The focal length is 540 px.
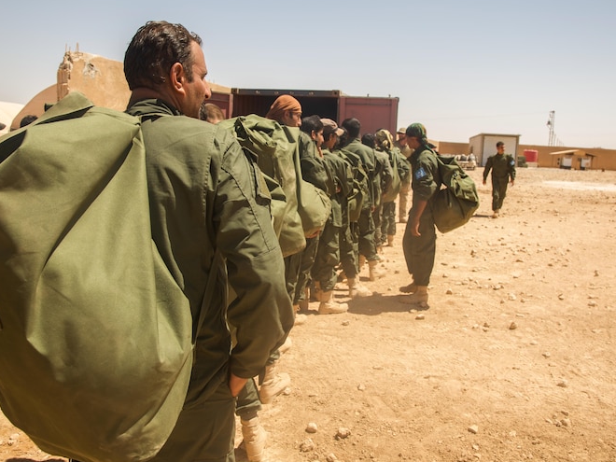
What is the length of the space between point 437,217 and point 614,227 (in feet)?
25.3

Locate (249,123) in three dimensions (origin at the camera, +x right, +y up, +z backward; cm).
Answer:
(-35, 64, -322)

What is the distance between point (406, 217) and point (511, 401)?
9673 millimetres

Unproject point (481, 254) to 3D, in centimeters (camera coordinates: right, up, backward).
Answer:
(290, -39, -896)

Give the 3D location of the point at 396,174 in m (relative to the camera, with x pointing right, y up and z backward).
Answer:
(1.48, 0.96, -9.03)

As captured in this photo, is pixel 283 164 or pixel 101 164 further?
pixel 283 164

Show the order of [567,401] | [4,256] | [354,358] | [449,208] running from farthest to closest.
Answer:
1. [449,208]
2. [354,358]
3. [567,401]
4. [4,256]

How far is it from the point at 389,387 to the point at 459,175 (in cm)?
275

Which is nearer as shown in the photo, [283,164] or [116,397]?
[116,397]

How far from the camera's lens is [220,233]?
1595 millimetres

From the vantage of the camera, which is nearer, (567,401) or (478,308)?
(567,401)

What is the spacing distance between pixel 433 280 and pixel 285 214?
16.1ft

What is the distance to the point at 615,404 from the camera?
3.82m

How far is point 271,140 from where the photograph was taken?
316 centimetres

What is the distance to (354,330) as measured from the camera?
537cm

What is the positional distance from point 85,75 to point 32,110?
4.45 meters

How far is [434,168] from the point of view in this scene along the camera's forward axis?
5776 millimetres

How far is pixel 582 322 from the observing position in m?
5.58

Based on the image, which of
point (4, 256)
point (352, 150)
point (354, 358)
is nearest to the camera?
point (4, 256)

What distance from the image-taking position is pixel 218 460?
180 cm

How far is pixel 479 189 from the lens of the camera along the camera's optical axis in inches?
803

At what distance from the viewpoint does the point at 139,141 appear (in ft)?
4.58

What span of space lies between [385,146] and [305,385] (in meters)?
5.98
